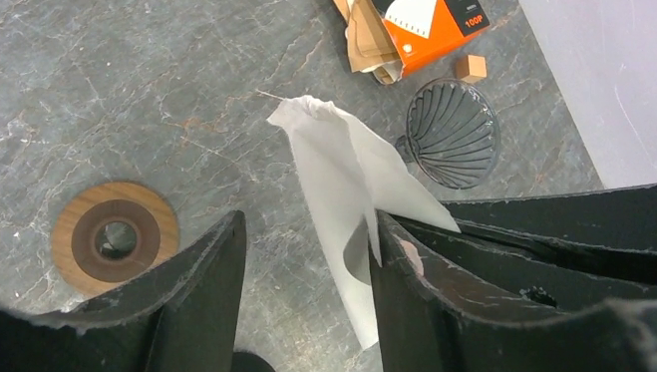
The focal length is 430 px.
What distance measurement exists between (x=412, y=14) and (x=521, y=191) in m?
0.265

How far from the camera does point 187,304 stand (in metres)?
0.078

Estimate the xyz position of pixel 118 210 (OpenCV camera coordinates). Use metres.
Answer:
(-0.179, 0.021, 0.360)

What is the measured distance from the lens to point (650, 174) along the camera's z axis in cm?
58.7

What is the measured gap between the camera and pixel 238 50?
429 mm

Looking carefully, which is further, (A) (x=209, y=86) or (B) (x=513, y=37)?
(B) (x=513, y=37)

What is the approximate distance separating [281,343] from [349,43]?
12.24 inches

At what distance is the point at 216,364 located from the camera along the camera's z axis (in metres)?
0.100

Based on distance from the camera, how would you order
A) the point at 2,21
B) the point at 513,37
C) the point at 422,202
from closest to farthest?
the point at 422,202
the point at 2,21
the point at 513,37

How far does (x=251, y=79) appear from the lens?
1.414 ft

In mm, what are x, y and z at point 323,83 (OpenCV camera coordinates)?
(-6, -111, 461)

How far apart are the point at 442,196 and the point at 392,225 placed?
1.301ft

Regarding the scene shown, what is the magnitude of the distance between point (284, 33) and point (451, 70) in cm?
21.1

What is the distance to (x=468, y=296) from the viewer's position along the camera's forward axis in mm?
79

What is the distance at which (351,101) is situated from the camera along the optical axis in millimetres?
472

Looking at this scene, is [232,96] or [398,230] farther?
[232,96]

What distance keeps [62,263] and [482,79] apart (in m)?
0.499

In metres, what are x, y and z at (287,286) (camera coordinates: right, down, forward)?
(-0.040, 0.098, 0.425)

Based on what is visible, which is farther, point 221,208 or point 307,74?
point 307,74

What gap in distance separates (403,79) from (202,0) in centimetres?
23.6

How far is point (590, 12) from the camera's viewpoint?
558mm

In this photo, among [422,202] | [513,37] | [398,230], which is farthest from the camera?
[513,37]

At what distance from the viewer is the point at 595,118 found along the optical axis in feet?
1.977
